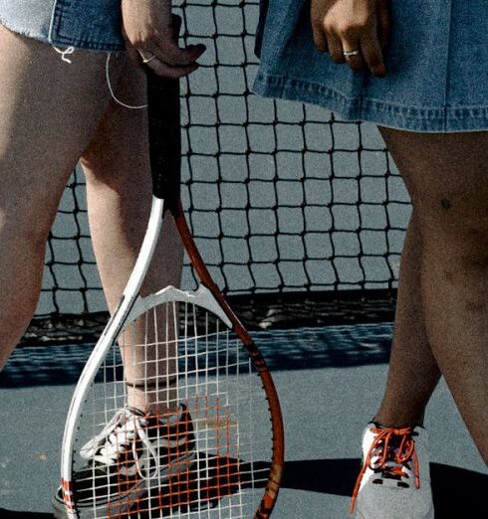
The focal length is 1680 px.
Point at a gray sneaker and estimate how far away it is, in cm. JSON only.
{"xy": [393, 474], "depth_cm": 213.2}
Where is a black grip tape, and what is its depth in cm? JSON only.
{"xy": [164, 135], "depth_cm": 192.0}
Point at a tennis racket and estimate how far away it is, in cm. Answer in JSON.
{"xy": [172, 387], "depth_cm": 215.5}
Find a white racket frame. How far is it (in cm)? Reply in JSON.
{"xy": [118, 324], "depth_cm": 189.9}
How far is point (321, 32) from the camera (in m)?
1.79
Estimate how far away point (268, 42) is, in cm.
185.2
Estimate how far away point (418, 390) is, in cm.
210.4
